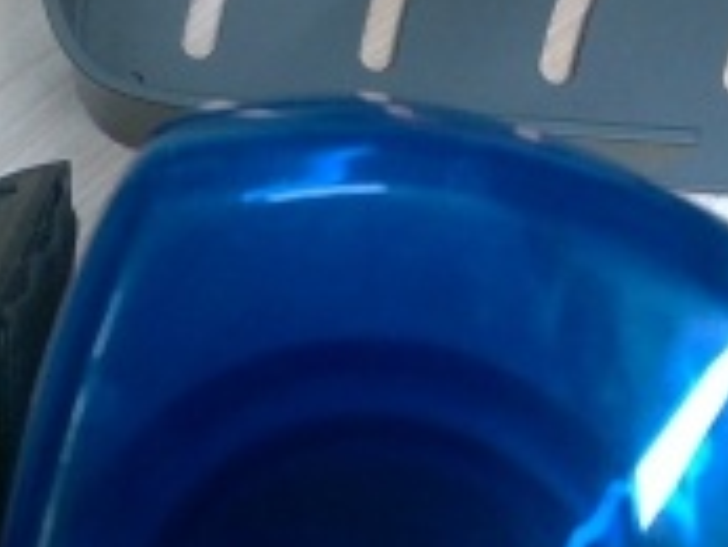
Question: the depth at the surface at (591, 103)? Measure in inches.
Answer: 8.5 in.

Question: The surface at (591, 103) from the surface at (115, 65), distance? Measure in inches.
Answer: 4.2 in.

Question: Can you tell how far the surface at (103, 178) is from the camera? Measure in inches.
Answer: 7.8 in.

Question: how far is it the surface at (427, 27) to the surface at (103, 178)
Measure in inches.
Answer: 3.2 in.

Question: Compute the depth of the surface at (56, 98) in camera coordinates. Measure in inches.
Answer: 7.8 in.

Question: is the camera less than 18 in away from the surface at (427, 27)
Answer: Yes.

